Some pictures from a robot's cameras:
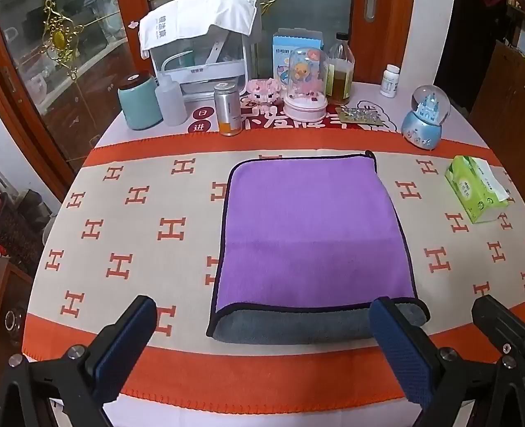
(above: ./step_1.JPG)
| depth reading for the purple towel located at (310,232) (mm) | 382 |
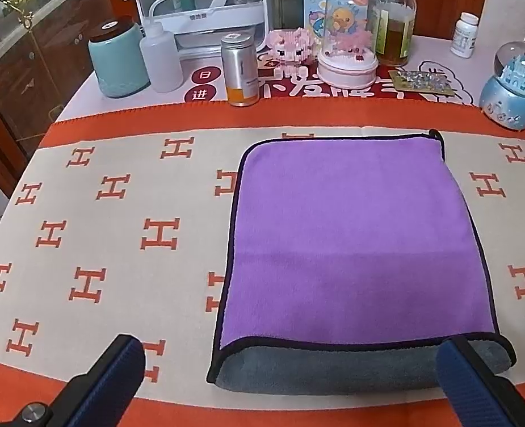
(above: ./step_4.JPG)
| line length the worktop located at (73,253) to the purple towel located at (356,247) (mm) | 348 |
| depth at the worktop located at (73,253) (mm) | 402 |
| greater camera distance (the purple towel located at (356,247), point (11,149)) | point (11,149) |
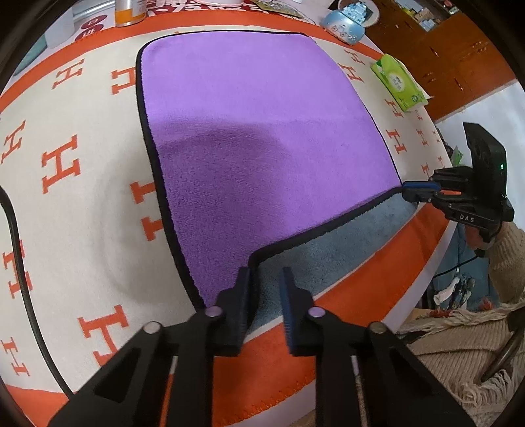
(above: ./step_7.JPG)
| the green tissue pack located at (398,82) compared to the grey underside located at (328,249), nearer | grey underside |
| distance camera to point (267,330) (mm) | 142 |
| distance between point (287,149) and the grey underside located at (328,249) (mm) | 96 |
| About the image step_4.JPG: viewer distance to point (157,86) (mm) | 593 |
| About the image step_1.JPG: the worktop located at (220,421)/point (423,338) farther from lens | worktop located at (220,421) |
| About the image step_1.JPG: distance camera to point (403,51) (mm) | 619 |
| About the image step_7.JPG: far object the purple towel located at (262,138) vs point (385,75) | point (385,75) |
